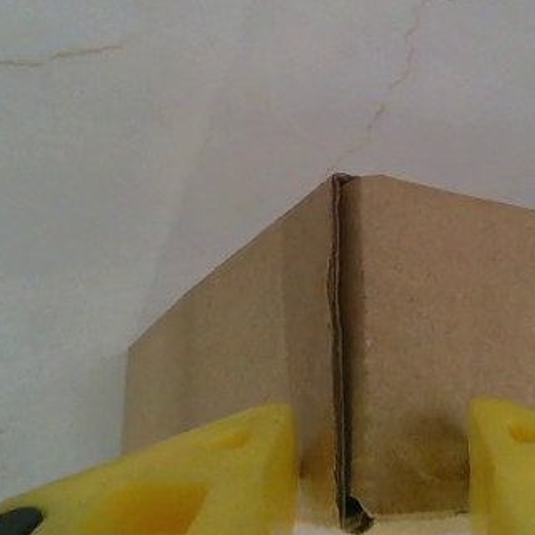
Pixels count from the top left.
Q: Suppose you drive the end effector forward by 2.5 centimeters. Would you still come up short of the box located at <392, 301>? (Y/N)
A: N.
